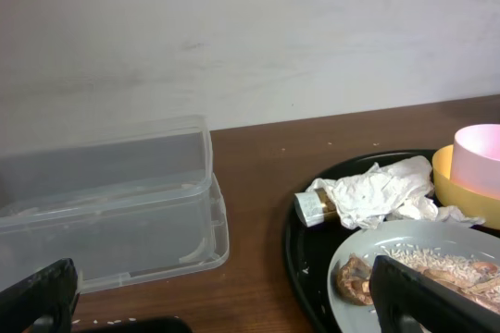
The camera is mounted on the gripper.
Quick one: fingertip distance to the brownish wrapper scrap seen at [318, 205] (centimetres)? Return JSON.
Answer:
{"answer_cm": 25.5}
